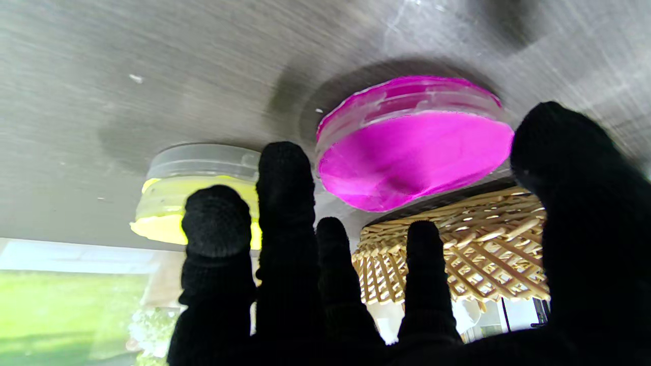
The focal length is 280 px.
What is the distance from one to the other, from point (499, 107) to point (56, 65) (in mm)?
161

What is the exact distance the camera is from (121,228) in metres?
0.291

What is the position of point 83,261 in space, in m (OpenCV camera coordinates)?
(-0.341, 0.110, 0.376)

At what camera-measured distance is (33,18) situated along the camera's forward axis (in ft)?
0.257

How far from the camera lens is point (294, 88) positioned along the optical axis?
0.108 meters

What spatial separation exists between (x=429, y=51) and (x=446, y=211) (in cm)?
15.4

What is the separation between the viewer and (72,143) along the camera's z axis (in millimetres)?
139

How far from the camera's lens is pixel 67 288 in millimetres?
355

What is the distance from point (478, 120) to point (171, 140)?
0.139 metres

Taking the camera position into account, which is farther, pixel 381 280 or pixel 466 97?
pixel 381 280

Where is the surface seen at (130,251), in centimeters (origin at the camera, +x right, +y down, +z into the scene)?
(-29.5, 10.4, 40.4)

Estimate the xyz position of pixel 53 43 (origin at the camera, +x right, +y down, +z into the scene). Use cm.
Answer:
(-8.8, -4.3, 8.6)

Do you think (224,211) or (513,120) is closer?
(224,211)

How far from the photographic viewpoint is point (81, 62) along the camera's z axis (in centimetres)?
9.3

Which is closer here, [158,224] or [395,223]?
[158,224]

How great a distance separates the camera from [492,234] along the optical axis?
0.169 m

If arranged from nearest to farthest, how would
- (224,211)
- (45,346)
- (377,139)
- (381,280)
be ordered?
1. (224,211)
2. (377,139)
3. (381,280)
4. (45,346)

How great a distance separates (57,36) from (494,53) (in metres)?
0.140

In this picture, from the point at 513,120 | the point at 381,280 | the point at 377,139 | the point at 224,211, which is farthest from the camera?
the point at 381,280

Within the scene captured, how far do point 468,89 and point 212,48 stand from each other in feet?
0.295

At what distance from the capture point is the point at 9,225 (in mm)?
277

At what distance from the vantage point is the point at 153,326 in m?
0.388

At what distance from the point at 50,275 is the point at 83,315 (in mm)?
68
